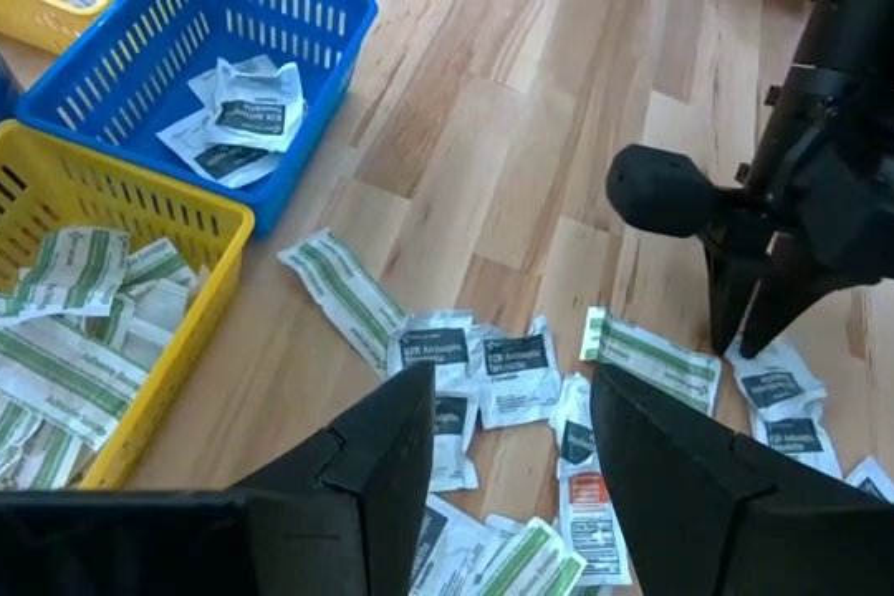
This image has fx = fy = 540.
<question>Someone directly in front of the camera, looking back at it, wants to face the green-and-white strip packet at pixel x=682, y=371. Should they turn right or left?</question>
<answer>left</answer>
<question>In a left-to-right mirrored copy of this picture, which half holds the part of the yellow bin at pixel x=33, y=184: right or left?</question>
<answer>right</answer>
